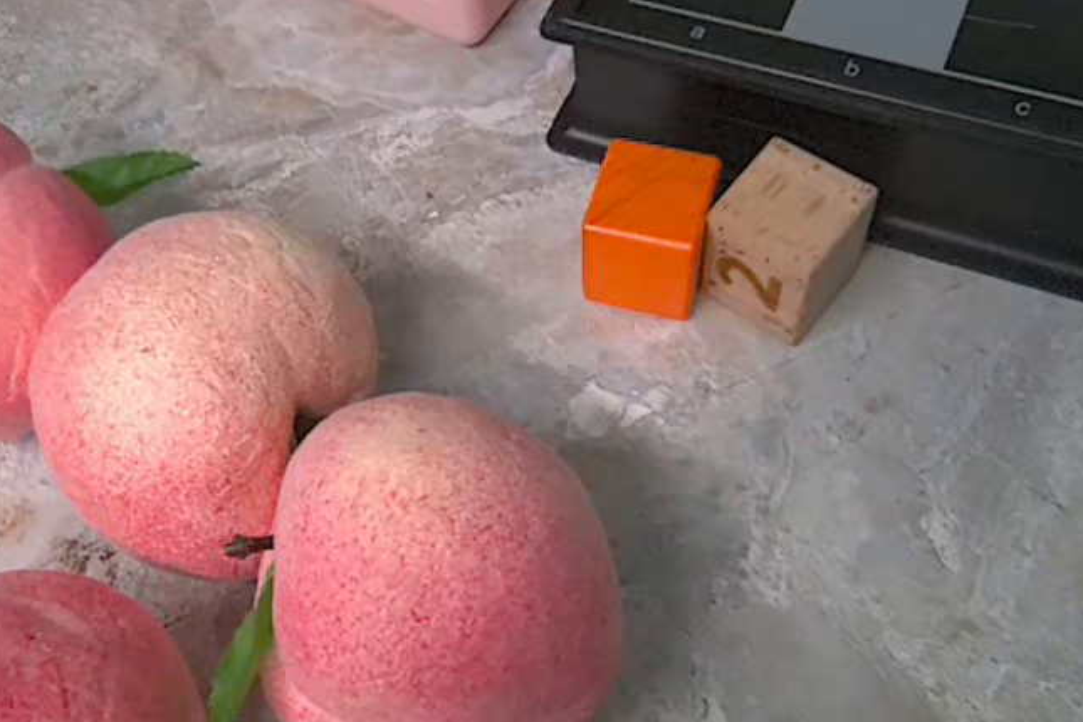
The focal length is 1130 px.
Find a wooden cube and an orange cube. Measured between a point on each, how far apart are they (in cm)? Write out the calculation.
Wooden cube: pixel (786, 224), depth ~ 27.2 cm
Orange cube: pixel (652, 204), depth ~ 28.1 cm
Offset across the image ~ 3.1 cm
Depth offset = 28.1 - 27.2 = 0.9 cm
Total distance = sqrt(offset across the image**2 + depth offset**2) = sqrt(3.1**2 + 0.9**2) = 3.2 cm
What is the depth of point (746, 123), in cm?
29.2
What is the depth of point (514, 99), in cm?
34.3
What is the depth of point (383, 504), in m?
0.206
